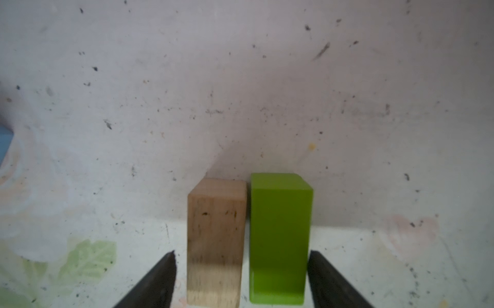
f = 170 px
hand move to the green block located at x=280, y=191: 19 mm to the right, 38 mm up, 6 mm forward
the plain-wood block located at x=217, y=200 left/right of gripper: Left
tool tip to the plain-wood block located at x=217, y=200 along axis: 6 mm
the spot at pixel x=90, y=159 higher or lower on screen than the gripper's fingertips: Higher
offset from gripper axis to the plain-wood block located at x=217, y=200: 11 mm to the left, 34 mm up
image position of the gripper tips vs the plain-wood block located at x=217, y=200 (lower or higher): Lower
